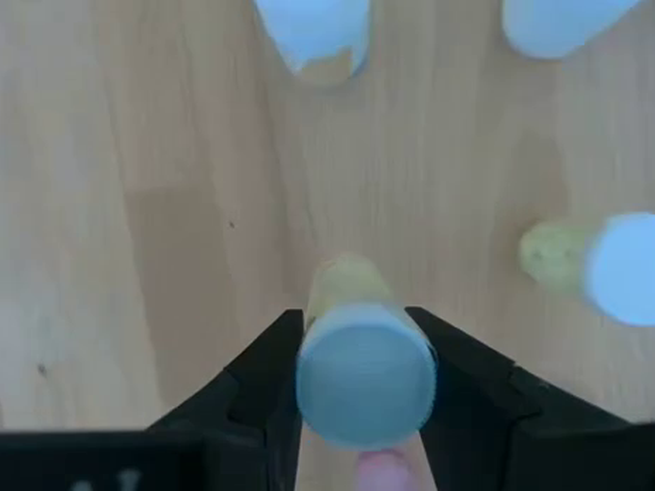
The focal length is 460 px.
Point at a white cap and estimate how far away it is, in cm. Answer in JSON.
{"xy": [647, 256], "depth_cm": 10.6}
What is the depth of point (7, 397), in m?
0.250
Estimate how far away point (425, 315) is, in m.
0.102
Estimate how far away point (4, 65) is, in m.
0.235
